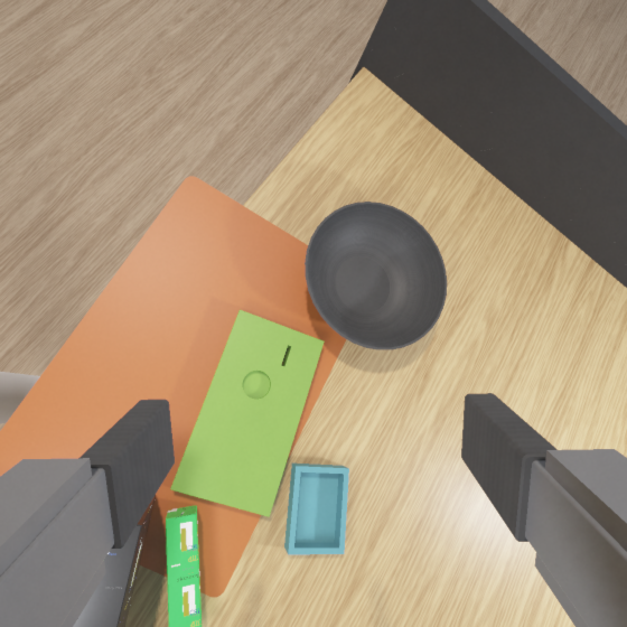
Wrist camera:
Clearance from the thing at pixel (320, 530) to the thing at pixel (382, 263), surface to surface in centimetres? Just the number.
14.3

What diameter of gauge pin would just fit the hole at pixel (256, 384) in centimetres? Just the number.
3.3

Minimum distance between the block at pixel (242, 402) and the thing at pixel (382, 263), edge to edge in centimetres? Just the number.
2.2

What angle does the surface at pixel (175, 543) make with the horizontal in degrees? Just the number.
0

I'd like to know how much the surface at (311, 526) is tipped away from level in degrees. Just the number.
0

